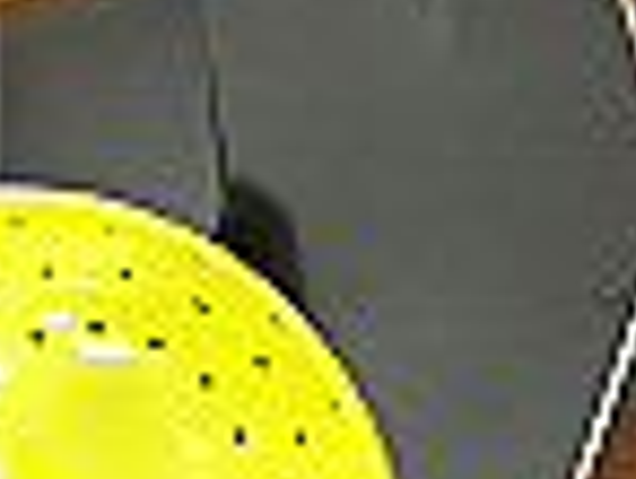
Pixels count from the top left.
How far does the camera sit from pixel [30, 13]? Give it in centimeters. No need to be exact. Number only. 56
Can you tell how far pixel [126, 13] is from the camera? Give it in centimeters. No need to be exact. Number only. 53
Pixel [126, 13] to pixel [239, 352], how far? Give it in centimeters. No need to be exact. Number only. 44
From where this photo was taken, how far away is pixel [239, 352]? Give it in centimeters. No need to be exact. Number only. 14
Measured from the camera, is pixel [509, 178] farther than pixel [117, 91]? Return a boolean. False
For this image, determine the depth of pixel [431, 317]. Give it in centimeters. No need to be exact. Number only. 41
